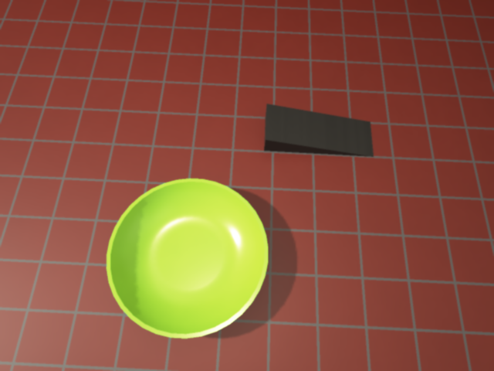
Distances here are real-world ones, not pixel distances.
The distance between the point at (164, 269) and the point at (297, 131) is 193 millimeters.
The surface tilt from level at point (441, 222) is 0°.
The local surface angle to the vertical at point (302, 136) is 79°.
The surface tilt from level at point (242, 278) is 35°.
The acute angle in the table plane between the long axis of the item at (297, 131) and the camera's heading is 89°.
